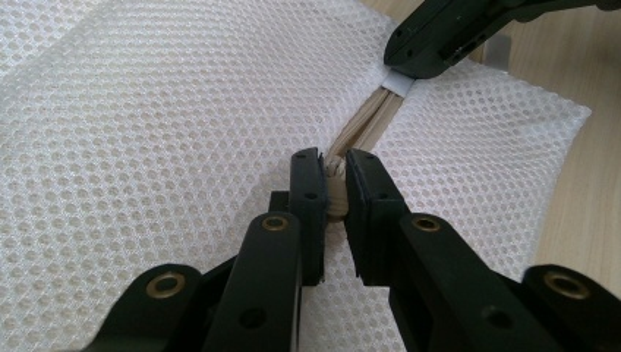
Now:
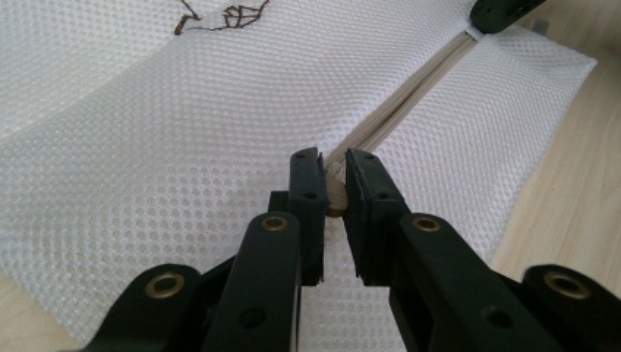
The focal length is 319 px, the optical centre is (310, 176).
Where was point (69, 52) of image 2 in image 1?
out of view
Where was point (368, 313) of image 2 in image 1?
out of view
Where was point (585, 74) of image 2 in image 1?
[576, 127]
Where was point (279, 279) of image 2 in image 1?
on the gripper
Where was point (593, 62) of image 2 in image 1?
[585, 111]
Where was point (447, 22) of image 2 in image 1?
[352, 75]
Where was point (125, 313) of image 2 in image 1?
on the gripper
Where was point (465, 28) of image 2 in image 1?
[381, 79]
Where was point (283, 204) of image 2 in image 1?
on the gripper
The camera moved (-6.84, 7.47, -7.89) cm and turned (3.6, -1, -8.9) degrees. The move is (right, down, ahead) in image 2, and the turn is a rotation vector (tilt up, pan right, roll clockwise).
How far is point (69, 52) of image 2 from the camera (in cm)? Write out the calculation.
In image 1: out of view, so can't triangulate
Depth by eye ~ 15.6 cm
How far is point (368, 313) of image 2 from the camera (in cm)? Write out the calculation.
In image 1: out of view, so can't triangulate
Depth by eye ~ 12.2 cm
